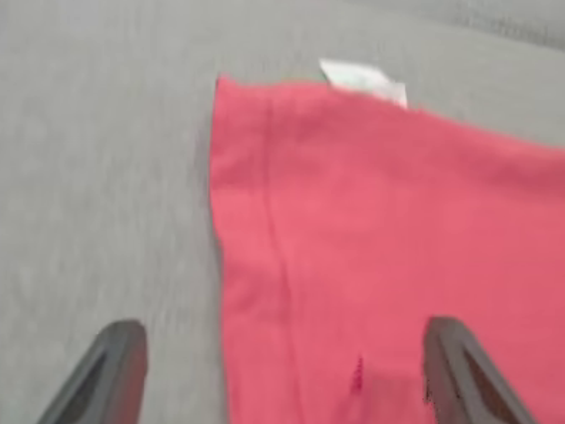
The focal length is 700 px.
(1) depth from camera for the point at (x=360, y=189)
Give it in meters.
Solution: 0.213m
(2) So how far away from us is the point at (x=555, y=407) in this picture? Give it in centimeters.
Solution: 16.1cm
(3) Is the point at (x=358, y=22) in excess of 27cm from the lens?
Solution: yes
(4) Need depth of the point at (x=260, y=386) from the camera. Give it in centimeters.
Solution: 14.8cm
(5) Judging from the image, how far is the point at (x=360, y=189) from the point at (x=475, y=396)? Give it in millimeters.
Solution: 127mm
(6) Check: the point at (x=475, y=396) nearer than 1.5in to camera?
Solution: no
